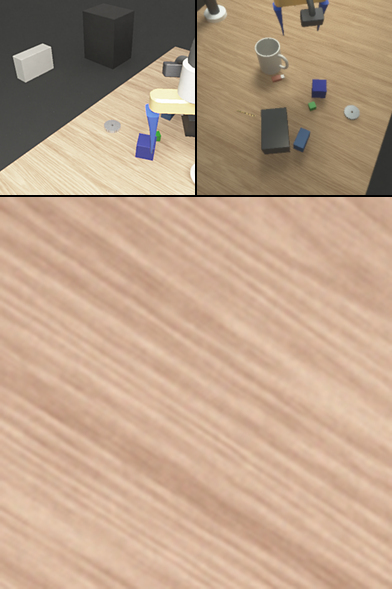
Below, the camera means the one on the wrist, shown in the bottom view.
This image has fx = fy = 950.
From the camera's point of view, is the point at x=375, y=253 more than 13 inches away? Nope
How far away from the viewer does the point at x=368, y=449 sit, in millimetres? That's 267 millimetres.
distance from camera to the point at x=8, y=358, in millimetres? Roughly 259 millimetres from the viewpoint.
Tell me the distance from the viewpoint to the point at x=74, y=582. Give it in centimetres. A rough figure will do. The depth is 28 centimetres.
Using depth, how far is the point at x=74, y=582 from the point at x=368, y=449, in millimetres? It comes to 94 millimetres.
